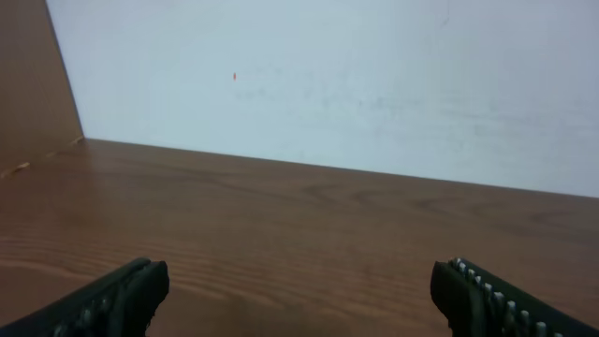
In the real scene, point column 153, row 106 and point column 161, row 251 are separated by 357 millimetres, point to point.
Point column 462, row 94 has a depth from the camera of 550 millimetres.
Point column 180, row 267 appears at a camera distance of 376 millimetres.
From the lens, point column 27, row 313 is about 309 millimetres away.
